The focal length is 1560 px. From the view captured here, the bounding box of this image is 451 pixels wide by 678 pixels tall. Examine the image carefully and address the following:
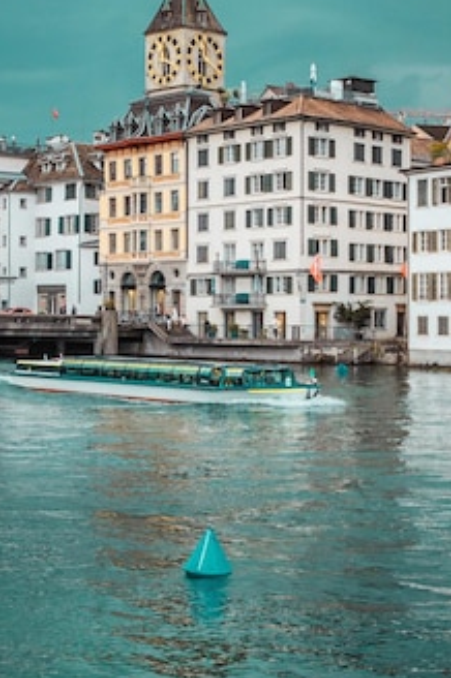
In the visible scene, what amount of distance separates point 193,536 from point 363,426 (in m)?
22.8

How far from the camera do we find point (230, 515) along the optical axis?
2723cm

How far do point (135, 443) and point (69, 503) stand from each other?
1366 cm

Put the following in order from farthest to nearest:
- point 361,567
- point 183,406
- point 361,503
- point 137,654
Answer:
point 183,406 > point 361,503 > point 361,567 > point 137,654

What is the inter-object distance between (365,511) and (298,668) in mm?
11634

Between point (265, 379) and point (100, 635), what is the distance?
43.0 meters

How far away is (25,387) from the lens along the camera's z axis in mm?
71180

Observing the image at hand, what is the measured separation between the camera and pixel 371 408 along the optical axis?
55.5m

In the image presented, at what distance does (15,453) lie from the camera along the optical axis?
38328mm

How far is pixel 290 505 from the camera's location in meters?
28.5

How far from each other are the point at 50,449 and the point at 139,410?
17.8 m

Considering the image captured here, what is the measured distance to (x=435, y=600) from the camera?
19438 mm

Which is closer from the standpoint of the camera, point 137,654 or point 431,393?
point 137,654

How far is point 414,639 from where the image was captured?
680 inches

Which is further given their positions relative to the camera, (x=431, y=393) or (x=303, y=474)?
(x=431, y=393)

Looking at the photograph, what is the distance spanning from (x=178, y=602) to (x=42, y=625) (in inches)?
80.3

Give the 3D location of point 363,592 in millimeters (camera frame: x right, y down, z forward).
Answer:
(1740, 3204, 19977)

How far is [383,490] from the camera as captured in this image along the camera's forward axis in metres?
30.6

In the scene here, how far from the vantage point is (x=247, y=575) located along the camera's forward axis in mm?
21137

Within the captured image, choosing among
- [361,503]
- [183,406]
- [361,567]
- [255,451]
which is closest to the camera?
[361,567]

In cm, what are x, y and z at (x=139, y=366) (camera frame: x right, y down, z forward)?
(-361, 117, 6573)

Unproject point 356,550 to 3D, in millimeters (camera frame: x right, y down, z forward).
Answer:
(1930, 3113, 23166)

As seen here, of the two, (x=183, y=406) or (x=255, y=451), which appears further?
(x=183, y=406)
